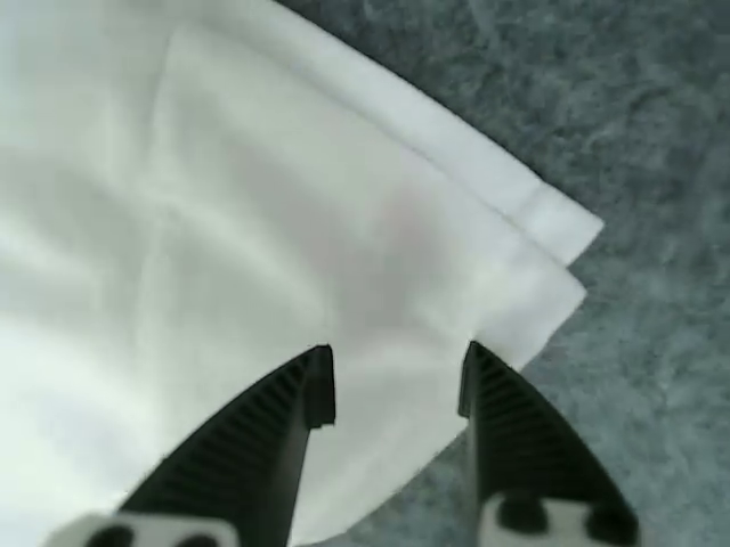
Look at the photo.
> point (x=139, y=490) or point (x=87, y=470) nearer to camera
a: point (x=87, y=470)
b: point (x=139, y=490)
b
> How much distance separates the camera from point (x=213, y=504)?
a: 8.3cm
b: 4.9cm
a
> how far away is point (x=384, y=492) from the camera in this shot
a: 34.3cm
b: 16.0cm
b
